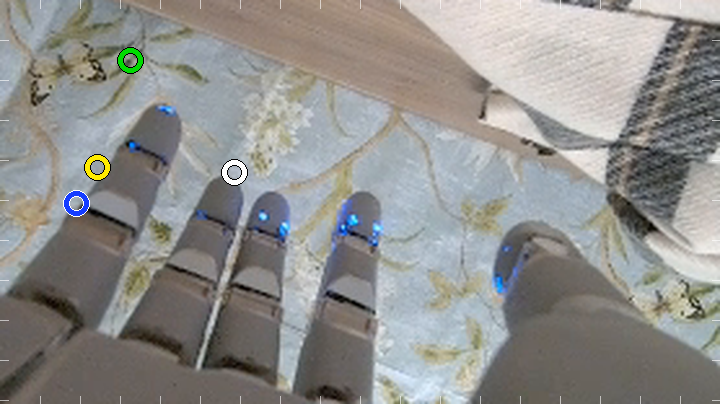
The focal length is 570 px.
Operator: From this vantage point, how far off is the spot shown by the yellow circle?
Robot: 0.579 m.
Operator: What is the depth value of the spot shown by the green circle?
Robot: 0.593 m.
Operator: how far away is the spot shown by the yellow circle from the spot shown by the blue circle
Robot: 0.041 m.
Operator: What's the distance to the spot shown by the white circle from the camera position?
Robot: 0.598 m.
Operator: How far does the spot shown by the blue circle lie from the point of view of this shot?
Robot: 0.573 m.
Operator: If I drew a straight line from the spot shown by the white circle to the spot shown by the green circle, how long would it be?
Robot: 0.156 m.
